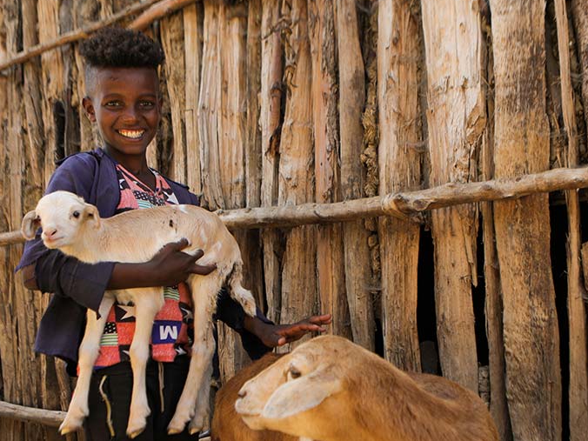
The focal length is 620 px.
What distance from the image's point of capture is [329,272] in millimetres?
3388

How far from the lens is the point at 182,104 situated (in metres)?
4.26

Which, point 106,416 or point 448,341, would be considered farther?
point 448,341

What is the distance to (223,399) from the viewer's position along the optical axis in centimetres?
293

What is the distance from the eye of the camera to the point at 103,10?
15.3 ft

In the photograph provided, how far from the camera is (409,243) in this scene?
3.09 metres

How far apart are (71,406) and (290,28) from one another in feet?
7.87

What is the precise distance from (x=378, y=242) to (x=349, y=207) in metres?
0.29

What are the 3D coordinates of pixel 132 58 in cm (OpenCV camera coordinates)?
(-64, -64, 252)

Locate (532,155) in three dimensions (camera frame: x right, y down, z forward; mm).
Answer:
(1061, -290, 2716)

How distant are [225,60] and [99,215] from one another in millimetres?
1983

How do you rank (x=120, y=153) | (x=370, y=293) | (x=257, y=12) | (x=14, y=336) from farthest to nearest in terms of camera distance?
(x=14, y=336) > (x=257, y=12) > (x=370, y=293) > (x=120, y=153)

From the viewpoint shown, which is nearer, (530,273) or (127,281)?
(127,281)

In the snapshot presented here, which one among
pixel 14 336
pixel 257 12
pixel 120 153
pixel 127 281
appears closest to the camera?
pixel 127 281

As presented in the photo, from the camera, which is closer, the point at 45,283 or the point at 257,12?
the point at 45,283

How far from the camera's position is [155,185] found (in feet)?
8.78

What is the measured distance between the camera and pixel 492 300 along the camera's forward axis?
112 inches

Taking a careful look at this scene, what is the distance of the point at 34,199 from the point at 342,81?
9.81 feet

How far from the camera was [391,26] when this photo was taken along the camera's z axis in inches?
127

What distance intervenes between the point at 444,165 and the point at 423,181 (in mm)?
188

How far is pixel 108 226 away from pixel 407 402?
3.95 ft

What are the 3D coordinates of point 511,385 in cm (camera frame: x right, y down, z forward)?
(97, 74, 273)

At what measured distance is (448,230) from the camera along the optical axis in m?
2.97
